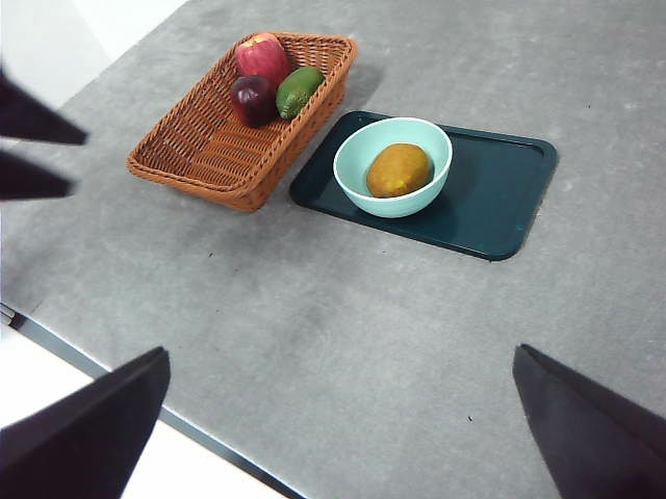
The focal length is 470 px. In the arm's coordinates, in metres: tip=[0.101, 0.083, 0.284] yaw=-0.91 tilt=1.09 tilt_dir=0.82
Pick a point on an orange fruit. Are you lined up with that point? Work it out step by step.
Orange fruit: at (398, 169)
Going straight down, the gripper lands: below the picture
Offset right in the picture ~ -0.002 m
Offset up in the picture ~ 0.312 m
Picture right, in the arm's axes = (cos(yaw), sin(yaw)) = (cos(-0.91), sin(-0.91)) = (0.614, -0.790)
Picture up, in the arm's axes = (-sin(yaw), cos(yaw)) = (0.790, 0.614)
Move = offset right * picture right + offset up * picture up = -0.002 * (0.614, -0.790) + 0.312 * (0.790, 0.614) = (0.245, 0.193) m
Goal = tip + move = (0.101, 0.083) + (0.245, 0.193) = (0.346, 0.276) m
Distance to move = sqrt(0.245**2 + 0.193**2) = 0.312 m
Lined up (within 0.02 m)? 0.312 >= 0.02, so no
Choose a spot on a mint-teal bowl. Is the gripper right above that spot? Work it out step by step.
Mint-teal bowl: at (349, 160)
Going straight down, the gripper lands: below the picture
Offset right in the picture ~ -0.053 m
Offset up in the picture ~ 0.341 m
Picture right, in the arm's axes = (cos(yaw), sin(yaw)) = (cos(-0.91), sin(-0.91)) = (0.614, -0.790)
Picture up, in the arm's axes = (-sin(yaw), cos(yaw)) = (0.790, 0.614)
Move = offset right * picture right + offset up * picture up = -0.053 * (0.614, -0.790) + 0.341 * (0.790, 0.614) = (0.237, 0.251) m
Goal = tip + move = (0.101, 0.083) + (0.237, 0.251) = (0.338, 0.334) m
Distance to move = sqrt(0.237**2 + 0.251**2) = 0.345 m
Lined up (within 0.02 m)? 0.345 >= 0.02, so no
